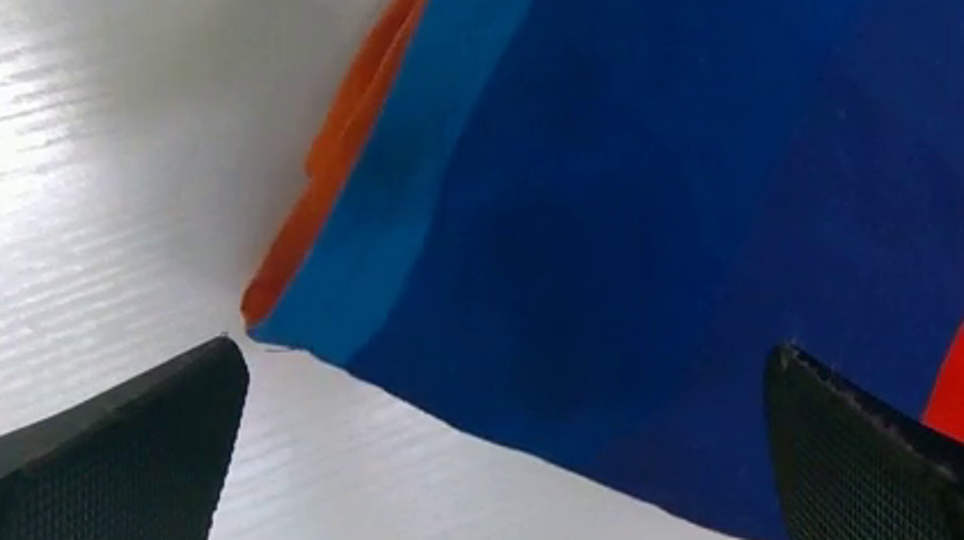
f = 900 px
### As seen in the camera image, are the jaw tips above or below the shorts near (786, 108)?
Below.

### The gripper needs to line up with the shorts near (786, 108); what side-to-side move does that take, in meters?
Right by 0.067 meters.

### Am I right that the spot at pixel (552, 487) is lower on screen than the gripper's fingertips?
Yes.

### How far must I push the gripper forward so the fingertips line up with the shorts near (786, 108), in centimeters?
Around 8.6 centimeters.

